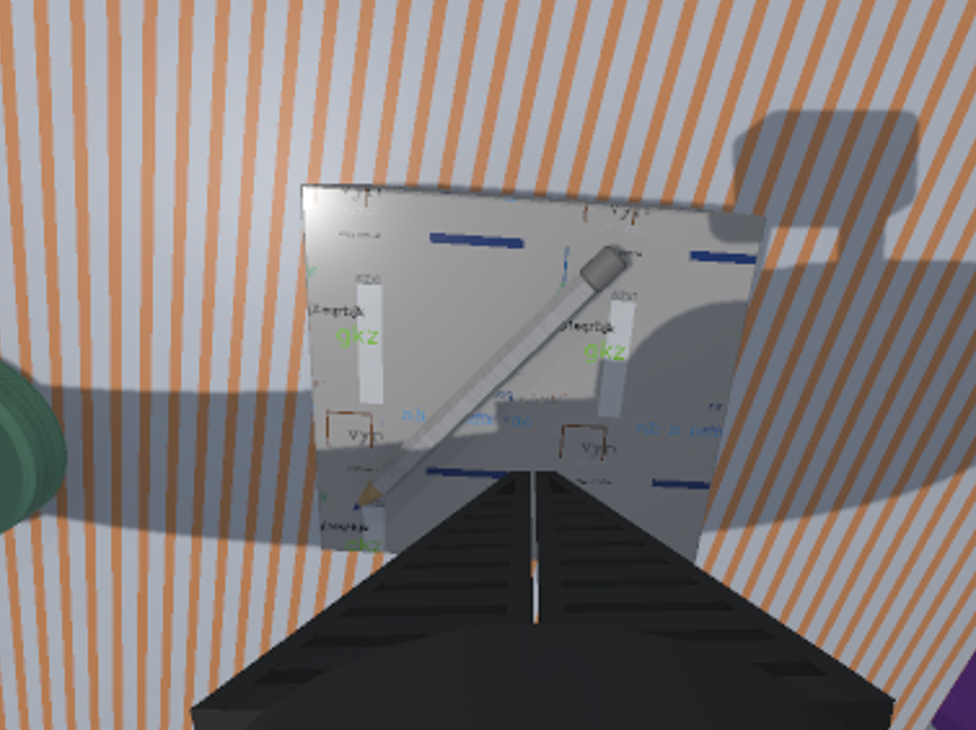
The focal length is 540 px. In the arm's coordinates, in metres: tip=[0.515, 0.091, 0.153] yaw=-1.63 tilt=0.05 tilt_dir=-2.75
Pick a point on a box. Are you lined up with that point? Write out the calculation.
Box: at (570, 402)
Spot straight below the gripper: (526, 402)
Offset right in the image ≈ 0.014 m
Offset up in the image ≈ 0.000 m
Image right, in the arm's axes = (cos(yaw), sin(yaw)) = (cos(-1.63), sin(-1.63)) = (-0.059, -0.998)
Image up, in the arm's axes = (-sin(yaw), cos(yaw)) = (0.998, -0.059)
Move = offset right × image right + offset up × image up = 0.014 × (-0.059, -0.998) + 0.000 × (0.998, -0.059) = (-0.001, -0.014) m
New position = tip + move = (0.515, 0.091) + (-0.001, -0.014) = (0.514, 0.077) m
Length of the move = √((-0.001)² + (-0.014)²) = 0.014 m
Lined up (within 0.02 m)? 0.014 < 0.02, so yes
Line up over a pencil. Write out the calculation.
Pencil: at (495, 374)
Spot straight below the gripper: (526, 402)
Offset right in the image ≈ -0.009 m
Offset up in the image ≈ 0.013 m
Image right, in the arm's axes = (cos(yaw), sin(yaw)) = (cos(-1.63), sin(-1.63)) = (-0.059, -0.998)
Image up, in the arm's axes = (-sin(yaw), cos(yaw)) = (0.998, -0.059)
Move = offset right × image right + offset up × image up = -0.009 × (-0.059, -0.998) + 0.013 × (0.998, -0.059) = (0.014, 0.008) m
New position = tip + move = (0.515, 0.091) + (0.014, 0.008) = (0.529, 0.099) m
Length of the move = √(0.014² + 0.008²) = 0.016 m
Already lined up (within 0.02 m)? 0.016 < 0.02, so yes
